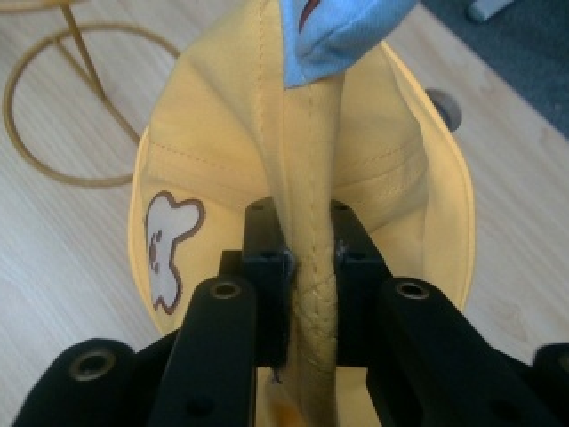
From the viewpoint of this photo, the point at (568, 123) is 1.235 m away.
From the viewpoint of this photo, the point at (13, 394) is 0.250 m away.
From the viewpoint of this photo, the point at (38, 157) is 0.298 m away.
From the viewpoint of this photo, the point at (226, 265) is 0.087 m away.
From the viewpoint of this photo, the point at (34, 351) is 0.260 m away.
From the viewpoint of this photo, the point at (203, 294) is 0.071 m away.
